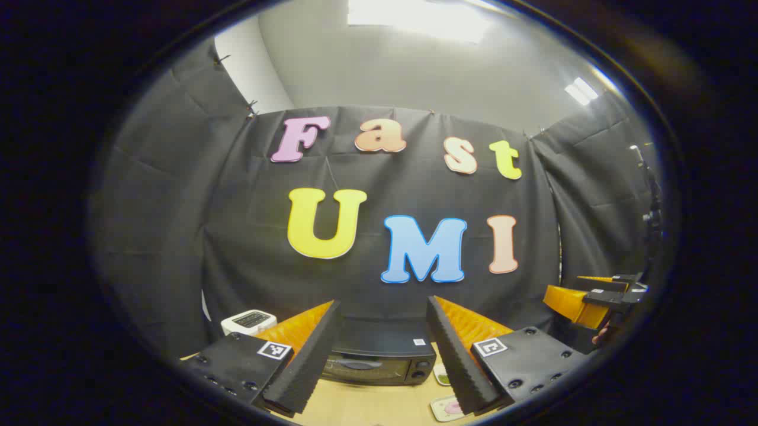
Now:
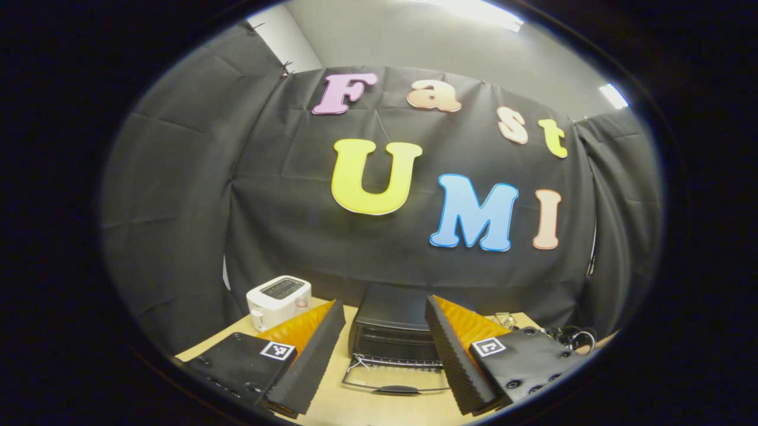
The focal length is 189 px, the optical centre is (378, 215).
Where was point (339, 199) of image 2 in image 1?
[295, 245]
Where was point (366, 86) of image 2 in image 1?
[319, 130]
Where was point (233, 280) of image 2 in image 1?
[212, 312]
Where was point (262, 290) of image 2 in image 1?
[234, 320]
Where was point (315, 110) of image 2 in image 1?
[273, 158]
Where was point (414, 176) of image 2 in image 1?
[360, 220]
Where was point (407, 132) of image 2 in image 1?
[354, 178]
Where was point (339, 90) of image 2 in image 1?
[295, 136]
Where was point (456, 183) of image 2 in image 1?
[401, 224]
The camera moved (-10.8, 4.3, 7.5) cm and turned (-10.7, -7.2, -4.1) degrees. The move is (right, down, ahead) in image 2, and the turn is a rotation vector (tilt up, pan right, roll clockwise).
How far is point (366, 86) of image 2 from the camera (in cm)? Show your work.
In image 1: (319, 130)
Lens distortion: too large to triangulate
Depth by eye ≈ 74.1 cm
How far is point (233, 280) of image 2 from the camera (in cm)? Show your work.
In image 1: (212, 312)
Lens distortion: too large to triangulate
Depth by eye ≈ 70.7 cm
